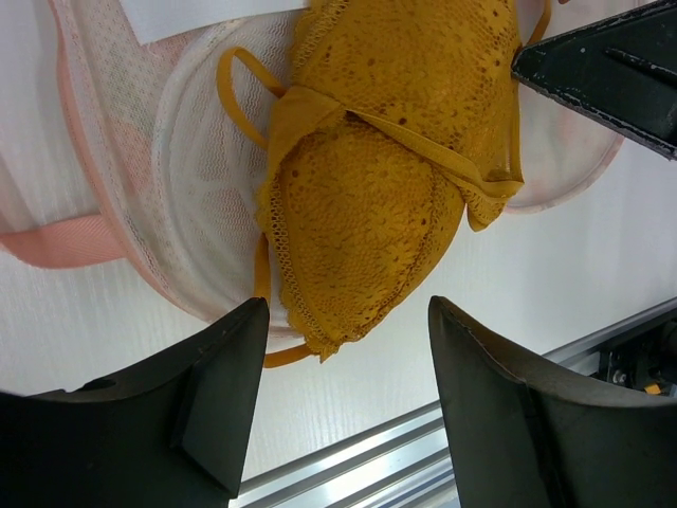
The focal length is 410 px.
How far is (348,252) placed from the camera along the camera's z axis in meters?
0.174

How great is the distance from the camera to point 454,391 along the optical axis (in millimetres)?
113

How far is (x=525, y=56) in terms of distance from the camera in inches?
7.06

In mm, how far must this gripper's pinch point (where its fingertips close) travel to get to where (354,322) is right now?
39

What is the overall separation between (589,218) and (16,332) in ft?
1.232

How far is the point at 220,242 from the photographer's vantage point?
0.604ft

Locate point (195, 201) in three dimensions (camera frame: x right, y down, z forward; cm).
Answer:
(-6.2, -2.2, 17.1)

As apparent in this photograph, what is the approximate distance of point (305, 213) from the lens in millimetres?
169

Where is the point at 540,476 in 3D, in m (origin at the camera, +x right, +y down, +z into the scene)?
(0.031, 0.035, 0.065)

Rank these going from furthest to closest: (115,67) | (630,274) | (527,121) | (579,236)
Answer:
1. (630,274)
2. (579,236)
3. (527,121)
4. (115,67)

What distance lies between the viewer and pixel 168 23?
0.148m

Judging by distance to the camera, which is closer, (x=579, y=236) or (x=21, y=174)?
(x=21, y=174)

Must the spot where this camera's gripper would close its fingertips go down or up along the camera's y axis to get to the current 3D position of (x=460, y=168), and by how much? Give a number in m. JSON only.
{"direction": "up", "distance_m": 0.055}

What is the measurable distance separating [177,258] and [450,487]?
0.286 metres

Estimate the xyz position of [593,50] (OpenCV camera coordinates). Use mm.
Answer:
(104, -85, 169)

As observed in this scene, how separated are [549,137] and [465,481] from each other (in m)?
0.256

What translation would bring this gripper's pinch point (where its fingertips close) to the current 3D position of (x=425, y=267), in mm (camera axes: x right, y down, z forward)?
(36, -14, 36)

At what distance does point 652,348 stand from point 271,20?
0.451m

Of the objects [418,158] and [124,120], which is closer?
[124,120]

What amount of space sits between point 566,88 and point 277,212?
134mm

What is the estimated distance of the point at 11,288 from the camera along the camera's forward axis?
16.4 centimetres

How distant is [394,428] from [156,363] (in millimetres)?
230

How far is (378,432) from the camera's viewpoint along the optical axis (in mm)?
277

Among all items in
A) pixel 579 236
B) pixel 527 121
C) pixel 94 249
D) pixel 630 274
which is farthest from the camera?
pixel 630 274

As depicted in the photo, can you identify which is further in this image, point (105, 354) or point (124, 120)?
point (105, 354)

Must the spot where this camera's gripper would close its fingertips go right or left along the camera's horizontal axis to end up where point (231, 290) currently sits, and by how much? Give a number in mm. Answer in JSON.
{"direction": "left", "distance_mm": 52}

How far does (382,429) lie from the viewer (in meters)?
0.278
